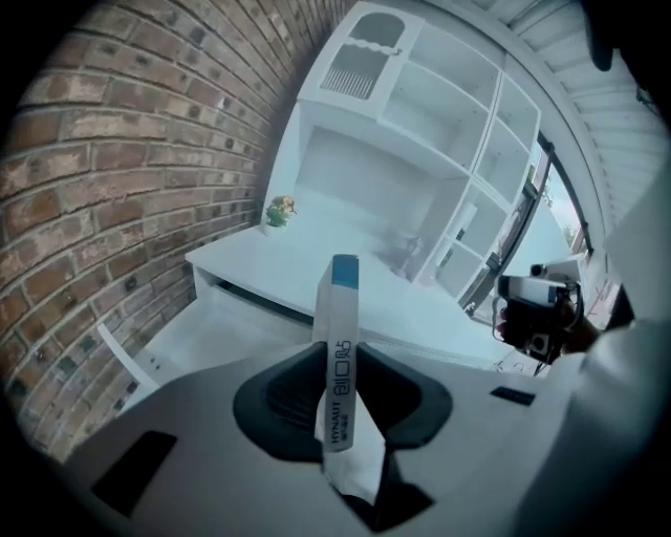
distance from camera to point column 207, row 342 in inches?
12.6

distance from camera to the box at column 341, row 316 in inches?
4.3

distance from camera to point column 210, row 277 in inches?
15.0

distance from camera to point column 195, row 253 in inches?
12.2

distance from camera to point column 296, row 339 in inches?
16.7

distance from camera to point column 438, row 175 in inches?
24.7

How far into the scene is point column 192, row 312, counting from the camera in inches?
12.4

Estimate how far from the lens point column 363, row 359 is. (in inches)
3.8

